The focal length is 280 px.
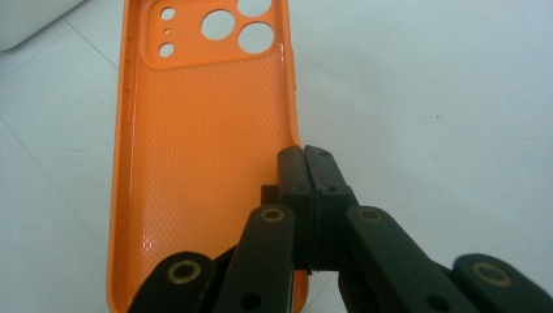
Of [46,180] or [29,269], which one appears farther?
[46,180]

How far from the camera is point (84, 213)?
19.3 cm

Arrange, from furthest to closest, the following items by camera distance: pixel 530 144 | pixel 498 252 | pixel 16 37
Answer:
1. pixel 16 37
2. pixel 530 144
3. pixel 498 252

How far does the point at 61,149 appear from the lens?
0.213 meters

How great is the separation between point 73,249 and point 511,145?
298mm

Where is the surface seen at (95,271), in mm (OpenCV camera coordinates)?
(-115, 74, 179)

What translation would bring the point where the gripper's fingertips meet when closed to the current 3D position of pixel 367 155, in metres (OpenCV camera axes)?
(0.053, -0.007, 0.080)

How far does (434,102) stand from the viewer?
203 millimetres

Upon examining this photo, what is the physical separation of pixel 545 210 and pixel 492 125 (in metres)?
0.060

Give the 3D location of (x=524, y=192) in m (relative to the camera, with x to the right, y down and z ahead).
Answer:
(0.156, 0.023, 0.176)

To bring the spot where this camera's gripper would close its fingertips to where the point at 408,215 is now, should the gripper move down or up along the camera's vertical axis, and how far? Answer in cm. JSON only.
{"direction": "down", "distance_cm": 3.1}

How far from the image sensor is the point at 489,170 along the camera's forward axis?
18.3 centimetres

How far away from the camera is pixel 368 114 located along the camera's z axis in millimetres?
204

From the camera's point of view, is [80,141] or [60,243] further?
[80,141]

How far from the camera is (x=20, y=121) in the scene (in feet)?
0.737

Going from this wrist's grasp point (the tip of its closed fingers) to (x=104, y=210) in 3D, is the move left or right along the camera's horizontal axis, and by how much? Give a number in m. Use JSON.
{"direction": "left", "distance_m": 0.126}

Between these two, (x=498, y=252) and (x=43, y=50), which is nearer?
(x=498, y=252)

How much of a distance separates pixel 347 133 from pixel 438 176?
65mm

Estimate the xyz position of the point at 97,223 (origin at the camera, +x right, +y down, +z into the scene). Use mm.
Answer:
(-121, 46, 190)

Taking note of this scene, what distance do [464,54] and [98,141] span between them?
0.942 feet

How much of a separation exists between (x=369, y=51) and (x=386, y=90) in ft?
0.124

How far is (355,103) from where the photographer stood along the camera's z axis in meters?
0.208

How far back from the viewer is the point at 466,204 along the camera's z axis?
176mm

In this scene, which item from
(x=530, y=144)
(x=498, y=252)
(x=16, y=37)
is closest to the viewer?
(x=498, y=252)

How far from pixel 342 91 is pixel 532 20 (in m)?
0.164

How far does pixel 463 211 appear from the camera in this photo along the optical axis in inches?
6.88

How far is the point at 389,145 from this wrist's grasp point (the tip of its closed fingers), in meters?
0.108
